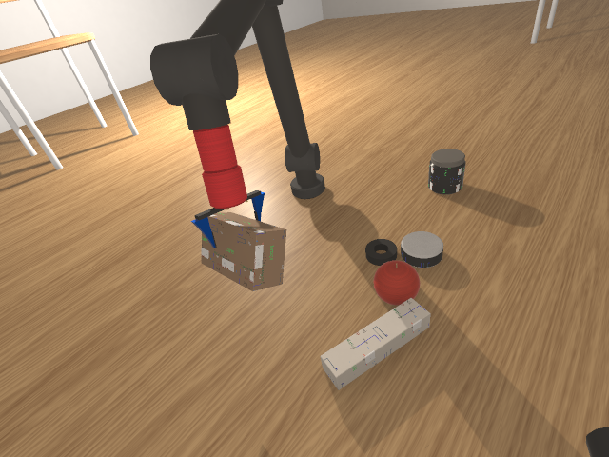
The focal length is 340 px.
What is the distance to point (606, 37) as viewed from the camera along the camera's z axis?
1.743m

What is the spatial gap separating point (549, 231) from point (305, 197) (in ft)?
1.918

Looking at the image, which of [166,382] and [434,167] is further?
[434,167]

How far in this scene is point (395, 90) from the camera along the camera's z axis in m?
1.621

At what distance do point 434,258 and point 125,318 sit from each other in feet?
2.164

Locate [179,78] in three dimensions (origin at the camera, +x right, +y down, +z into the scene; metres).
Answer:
(-0.155, -0.185, 0.421)

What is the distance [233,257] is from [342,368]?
0.237 m

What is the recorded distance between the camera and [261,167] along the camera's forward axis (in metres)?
1.204

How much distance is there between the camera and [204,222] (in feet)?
1.632

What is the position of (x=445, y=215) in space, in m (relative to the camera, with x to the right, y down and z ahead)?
(0.342, -0.031, 0.825)

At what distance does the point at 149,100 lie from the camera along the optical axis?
7.531 feet

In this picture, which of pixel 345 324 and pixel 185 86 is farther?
pixel 345 324

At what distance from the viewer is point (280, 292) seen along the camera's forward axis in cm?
71.3

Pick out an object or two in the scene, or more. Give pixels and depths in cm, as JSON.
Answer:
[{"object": "jar", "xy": [446, 171], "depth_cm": 84.7}, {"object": "box", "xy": [374, 343], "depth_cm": 54.2}]

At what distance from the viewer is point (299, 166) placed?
0.934 metres

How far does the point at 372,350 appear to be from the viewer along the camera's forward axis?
1.745ft

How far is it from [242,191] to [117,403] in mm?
420
